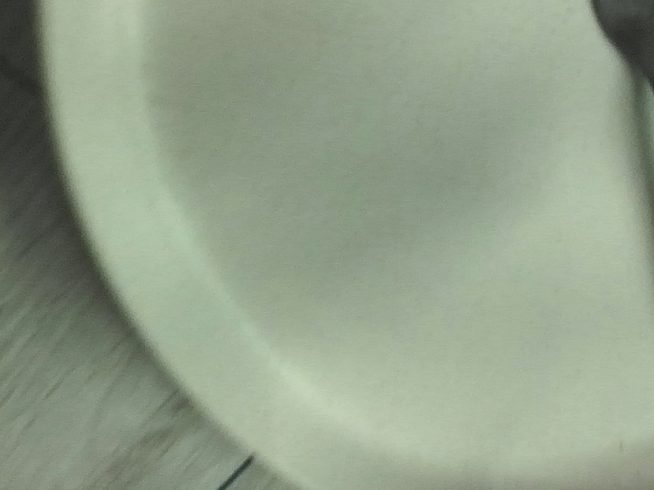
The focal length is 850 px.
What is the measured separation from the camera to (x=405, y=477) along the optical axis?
237 millimetres

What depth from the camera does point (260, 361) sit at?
0.228 meters

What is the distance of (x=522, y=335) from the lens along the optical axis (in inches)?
8.88

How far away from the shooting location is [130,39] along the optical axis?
0.199 m

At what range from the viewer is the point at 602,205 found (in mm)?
210

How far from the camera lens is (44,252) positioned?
0.232 metres

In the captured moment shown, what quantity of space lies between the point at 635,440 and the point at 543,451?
0.027 meters

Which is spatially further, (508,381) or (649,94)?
(508,381)

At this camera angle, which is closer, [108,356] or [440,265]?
[440,265]

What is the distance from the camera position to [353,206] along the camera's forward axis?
0.216 metres

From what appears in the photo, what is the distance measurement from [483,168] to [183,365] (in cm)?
8.8

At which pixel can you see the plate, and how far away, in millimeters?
(395, 285), 223 millimeters

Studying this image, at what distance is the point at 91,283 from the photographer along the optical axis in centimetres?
23.3

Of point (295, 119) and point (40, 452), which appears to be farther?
point (40, 452)

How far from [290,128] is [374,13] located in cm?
3.3

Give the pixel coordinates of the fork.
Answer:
(648, 10)

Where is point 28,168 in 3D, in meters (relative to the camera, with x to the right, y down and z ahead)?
(-0.071, -0.018, 0.223)

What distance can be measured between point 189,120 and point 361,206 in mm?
45

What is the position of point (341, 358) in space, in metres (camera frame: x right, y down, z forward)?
(0.004, 0.031, 0.232)
